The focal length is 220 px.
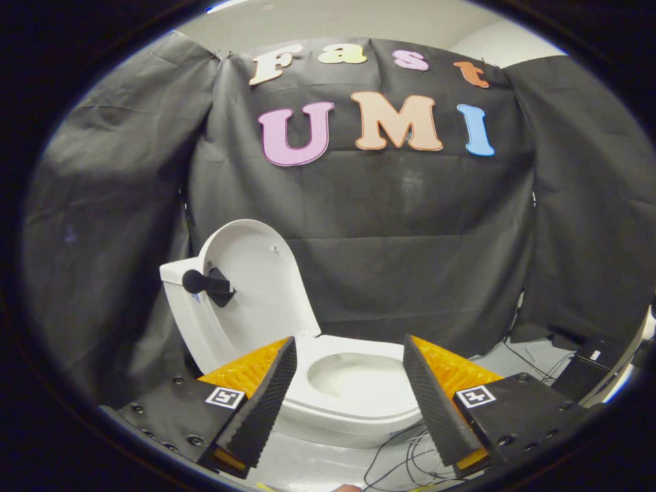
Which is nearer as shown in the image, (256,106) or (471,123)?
(471,123)

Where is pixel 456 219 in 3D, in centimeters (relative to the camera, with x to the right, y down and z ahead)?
(50.9, -12.7, 78.4)

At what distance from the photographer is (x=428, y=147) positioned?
71.8 centimetres

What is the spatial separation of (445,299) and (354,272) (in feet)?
1.347

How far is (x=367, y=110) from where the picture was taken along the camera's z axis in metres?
0.704

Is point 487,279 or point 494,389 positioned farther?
point 487,279

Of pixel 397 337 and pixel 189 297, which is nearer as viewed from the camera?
pixel 189 297

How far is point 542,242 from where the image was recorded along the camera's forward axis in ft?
2.403

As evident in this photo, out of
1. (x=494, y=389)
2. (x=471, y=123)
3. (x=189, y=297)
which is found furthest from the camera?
(x=471, y=123)

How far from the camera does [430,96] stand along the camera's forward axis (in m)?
0.677

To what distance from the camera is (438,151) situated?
2.370 feet

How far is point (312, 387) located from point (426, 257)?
669 millimetres

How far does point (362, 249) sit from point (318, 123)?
23.46 inches

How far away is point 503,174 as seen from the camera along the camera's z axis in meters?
0.716

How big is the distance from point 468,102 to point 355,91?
0.529 meters

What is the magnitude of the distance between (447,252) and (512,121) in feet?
2.986

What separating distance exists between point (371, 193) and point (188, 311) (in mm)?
715

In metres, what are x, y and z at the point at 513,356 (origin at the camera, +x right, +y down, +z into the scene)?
(0.902, 0.632, 0.687)

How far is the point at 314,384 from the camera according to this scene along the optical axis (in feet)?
1.373

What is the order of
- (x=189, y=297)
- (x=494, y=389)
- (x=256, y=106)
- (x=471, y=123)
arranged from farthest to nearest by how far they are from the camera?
1. (x=256, y=106)
2. (x=471, y=123)
3. (x=189, y=297)
4. (x=494, y=389)

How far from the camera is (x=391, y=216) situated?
0.804m

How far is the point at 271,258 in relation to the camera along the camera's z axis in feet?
1.975

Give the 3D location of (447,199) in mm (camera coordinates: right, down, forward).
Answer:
(455, -212, 764)
